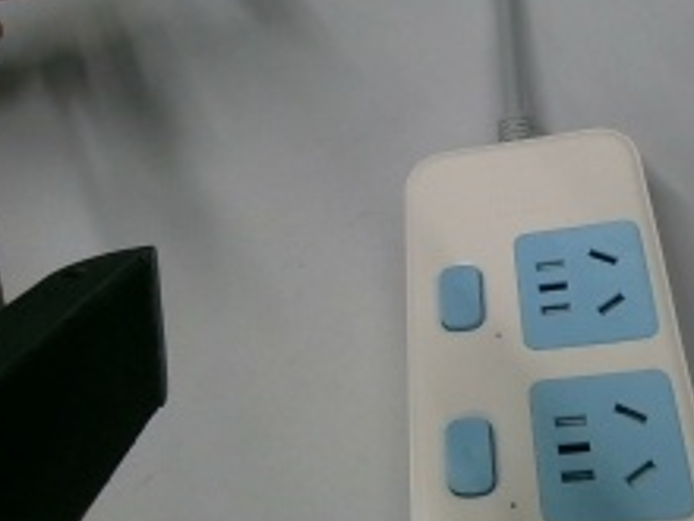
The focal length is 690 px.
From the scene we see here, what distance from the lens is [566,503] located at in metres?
0.16

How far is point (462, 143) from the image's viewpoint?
24.6cm

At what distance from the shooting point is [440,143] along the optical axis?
0.819ft

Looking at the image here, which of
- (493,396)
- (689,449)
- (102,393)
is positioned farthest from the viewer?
(493,396)

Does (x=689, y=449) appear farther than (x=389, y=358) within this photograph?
No

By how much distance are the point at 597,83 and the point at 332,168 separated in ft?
0.34

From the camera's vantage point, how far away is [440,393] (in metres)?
0.18

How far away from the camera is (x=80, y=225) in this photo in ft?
0.95

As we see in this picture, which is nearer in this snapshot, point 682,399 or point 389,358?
point 682,399

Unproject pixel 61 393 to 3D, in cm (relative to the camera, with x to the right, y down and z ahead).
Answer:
(-2.9, 1.3, 7.5)

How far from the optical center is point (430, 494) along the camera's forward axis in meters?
0.17

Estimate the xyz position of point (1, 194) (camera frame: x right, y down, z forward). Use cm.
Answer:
(-14.8, -2.9, 31.2)

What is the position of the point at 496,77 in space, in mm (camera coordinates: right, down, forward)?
(58, -70, 255)

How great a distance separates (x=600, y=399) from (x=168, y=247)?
0.561 feet

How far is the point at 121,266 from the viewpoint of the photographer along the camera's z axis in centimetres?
8.7

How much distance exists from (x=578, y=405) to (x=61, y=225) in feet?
0.72

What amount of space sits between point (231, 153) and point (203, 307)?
0.07m

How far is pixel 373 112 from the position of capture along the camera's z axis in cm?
26.6

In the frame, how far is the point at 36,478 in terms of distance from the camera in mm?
71

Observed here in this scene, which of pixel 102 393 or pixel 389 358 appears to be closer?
pixel 102 393

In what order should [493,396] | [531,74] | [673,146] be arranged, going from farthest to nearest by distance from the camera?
1. [531,74]
2. [673,146]
3. [493,396]

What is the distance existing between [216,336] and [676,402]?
0.15m

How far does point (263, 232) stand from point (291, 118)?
0.171ft
